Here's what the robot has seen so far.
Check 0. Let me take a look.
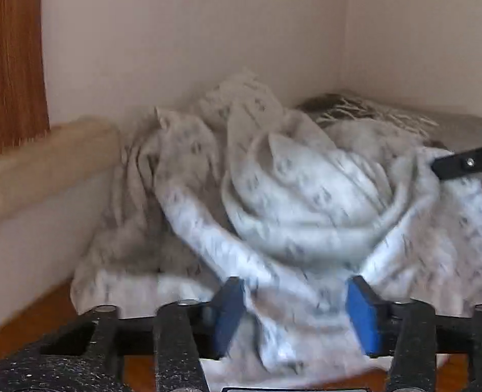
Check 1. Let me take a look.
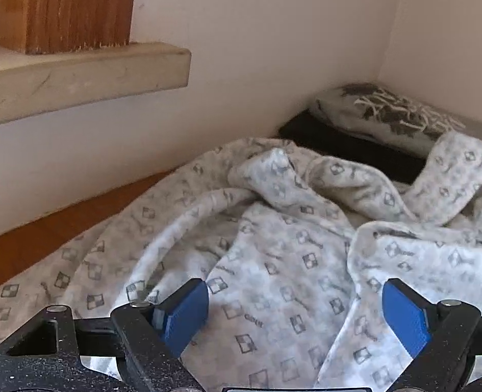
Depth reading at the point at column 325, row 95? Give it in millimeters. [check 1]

That's 471 mm.

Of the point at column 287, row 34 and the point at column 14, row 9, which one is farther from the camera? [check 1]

The more distant is the point at column 287, row 34.

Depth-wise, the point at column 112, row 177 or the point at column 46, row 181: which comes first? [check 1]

Pretty sure it's the point at column 46, row 181.

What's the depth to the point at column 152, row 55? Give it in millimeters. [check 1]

The point at column 152, row 55 sits about 222 mm away.

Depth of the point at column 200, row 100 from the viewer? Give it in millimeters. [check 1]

The point at column 200, row 100 sits about 323 mm away.

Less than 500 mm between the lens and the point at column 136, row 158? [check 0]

yep

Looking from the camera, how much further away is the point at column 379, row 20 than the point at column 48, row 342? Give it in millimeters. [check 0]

I'd say 565 mm.

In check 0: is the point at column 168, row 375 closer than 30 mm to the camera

nope

